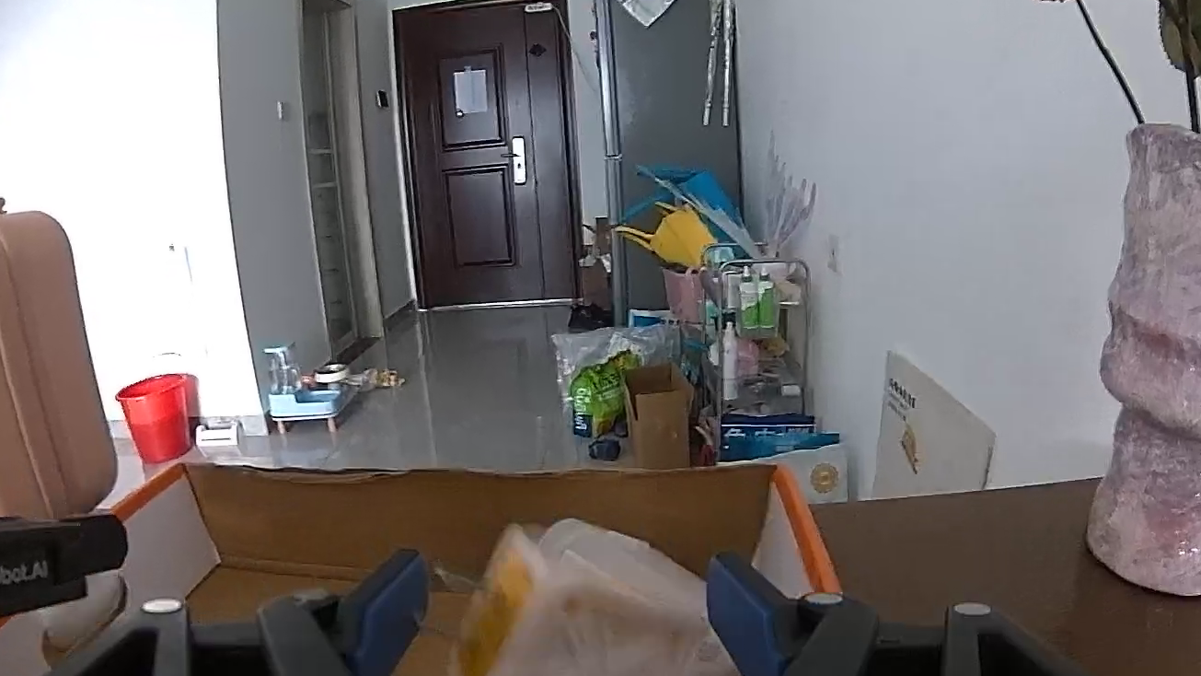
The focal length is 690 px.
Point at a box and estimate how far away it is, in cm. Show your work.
Pixel: (661, 400)
Opposite edges: (628, 420), (688, 415)
Apparent span = √((688 − 628)² + (420 − 415)²) = 60 px
True span ≈ 18.2 cm
Distance = focal length × true span / apparent span = 690 × 18.2 / 60 = 209.3 cm
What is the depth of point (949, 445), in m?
0.958
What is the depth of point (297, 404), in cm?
260.1
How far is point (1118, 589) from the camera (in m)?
0.268
